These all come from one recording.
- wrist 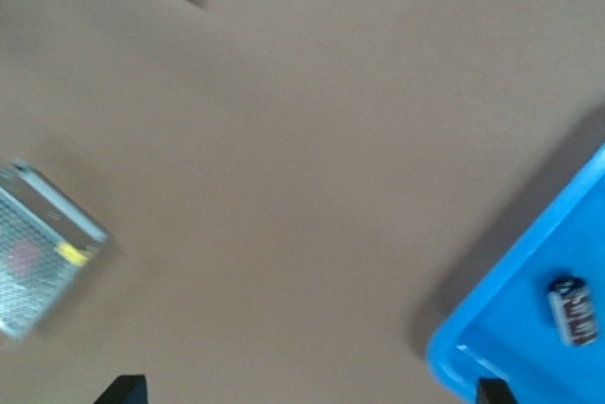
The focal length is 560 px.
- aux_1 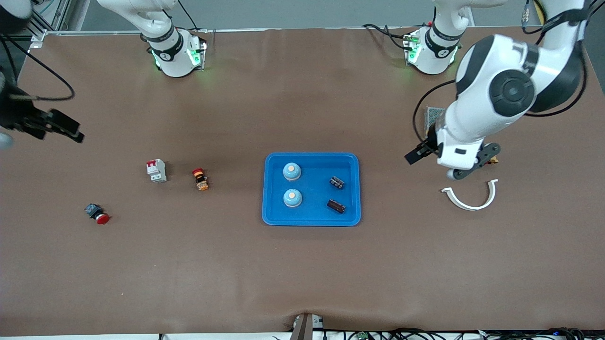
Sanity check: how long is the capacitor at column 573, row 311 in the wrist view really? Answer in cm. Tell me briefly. Maybe 5.3 cm.
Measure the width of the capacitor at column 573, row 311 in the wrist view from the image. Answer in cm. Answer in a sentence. My estimate is 3.0 cm.
